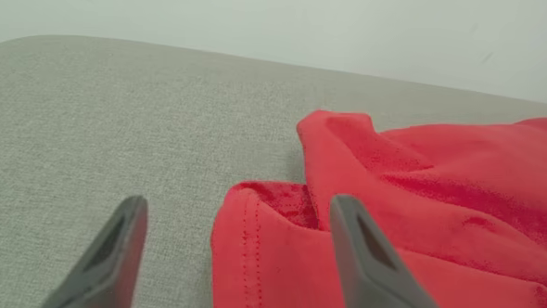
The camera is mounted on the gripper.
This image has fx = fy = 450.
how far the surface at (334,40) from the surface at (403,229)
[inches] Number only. 18.3
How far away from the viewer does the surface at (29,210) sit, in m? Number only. 0.232
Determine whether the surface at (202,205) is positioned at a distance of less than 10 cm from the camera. No
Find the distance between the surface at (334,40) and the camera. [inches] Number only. 25.3
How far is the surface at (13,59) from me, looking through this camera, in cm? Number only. 41.9
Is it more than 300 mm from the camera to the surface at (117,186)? No
